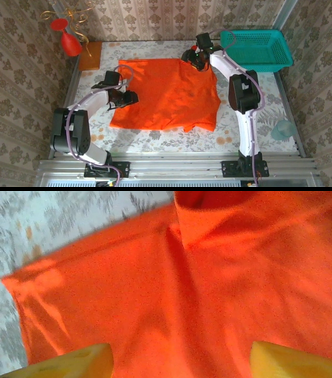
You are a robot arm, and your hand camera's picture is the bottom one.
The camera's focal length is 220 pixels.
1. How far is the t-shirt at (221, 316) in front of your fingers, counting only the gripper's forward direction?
2.6 inches
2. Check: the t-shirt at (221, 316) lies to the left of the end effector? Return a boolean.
False
